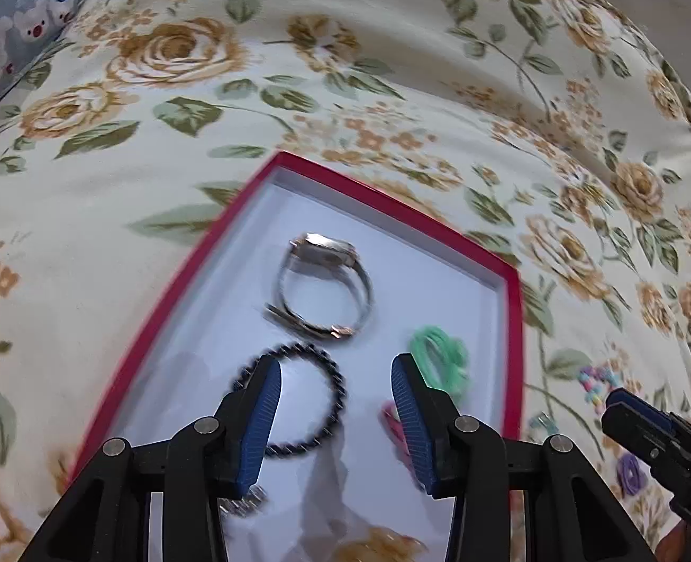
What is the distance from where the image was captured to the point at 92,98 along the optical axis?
250 mm

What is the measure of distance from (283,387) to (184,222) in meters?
0.13

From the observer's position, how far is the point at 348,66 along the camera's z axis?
369mm

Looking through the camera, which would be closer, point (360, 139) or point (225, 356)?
point (225, 356)

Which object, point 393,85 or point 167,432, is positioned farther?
point 393,85

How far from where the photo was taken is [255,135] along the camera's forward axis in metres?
0.28

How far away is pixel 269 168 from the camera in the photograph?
0.22 metres

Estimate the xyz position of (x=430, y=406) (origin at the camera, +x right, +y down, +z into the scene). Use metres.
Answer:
(0.025, 0.036, 0.087)

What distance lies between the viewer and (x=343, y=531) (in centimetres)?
13.3

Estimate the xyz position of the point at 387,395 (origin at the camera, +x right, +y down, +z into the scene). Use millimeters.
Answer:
(25, 67, 182)

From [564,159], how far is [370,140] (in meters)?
0.39

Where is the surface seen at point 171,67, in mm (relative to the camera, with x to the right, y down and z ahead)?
(-212, -262, 294)

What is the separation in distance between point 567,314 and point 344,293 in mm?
238

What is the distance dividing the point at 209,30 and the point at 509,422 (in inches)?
19.94

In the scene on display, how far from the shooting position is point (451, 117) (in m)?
0.39

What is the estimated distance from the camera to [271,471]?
13.9 cm

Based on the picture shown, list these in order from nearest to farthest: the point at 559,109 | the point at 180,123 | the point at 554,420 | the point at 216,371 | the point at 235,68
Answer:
the point at 216,371
the point at 554,420
the point at 180,123
the point at 235,68
the point at 559,109

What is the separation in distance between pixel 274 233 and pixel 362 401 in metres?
0.12

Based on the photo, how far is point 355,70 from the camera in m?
0.37

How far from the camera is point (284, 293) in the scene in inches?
7.64

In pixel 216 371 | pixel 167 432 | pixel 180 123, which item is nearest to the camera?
pixel 167 432
